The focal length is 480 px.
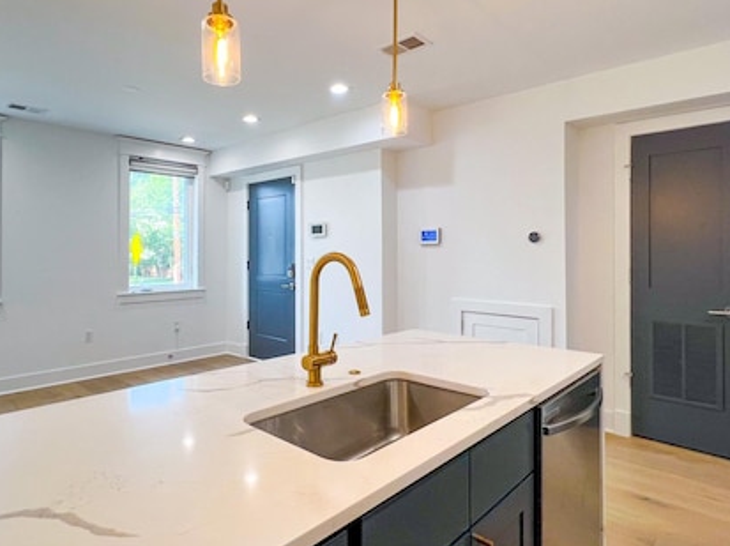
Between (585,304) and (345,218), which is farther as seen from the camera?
(345,218)

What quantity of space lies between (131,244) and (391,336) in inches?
156

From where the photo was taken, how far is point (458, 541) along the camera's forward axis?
3.87 ft

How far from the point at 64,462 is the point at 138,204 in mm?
4864

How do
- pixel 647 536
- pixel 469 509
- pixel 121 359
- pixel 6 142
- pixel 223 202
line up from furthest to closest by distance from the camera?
pixel 223 202
pixel 121 359
pixel 6 142
pixel 647 536
pixel 469 509

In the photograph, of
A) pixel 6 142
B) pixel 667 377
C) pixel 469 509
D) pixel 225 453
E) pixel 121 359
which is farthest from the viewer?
pixel 121 359

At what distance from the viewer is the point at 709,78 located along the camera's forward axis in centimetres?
297

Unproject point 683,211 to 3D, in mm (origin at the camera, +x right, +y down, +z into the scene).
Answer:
(2119, -428, 3340)

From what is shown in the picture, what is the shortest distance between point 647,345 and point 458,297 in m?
1.37

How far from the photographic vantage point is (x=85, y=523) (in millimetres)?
746

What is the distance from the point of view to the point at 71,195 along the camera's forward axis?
4.61 m

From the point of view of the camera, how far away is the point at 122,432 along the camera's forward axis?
112 centimetres

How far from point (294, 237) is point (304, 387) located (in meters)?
3.86

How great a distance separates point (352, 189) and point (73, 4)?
9.13ft

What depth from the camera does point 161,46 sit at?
2754 mm

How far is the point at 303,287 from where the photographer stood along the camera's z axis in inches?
201

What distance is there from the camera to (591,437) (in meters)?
1.92

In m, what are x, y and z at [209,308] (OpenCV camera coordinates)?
(-1.98, 0.43, 5.88)

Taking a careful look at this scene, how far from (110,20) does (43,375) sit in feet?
11.9

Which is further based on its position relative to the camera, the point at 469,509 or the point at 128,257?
the point at 128,257

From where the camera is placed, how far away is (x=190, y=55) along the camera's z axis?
291 centimetres

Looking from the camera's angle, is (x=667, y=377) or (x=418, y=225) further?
(x=418, y=225)

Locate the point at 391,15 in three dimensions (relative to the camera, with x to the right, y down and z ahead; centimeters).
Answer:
(13, -136, 246)
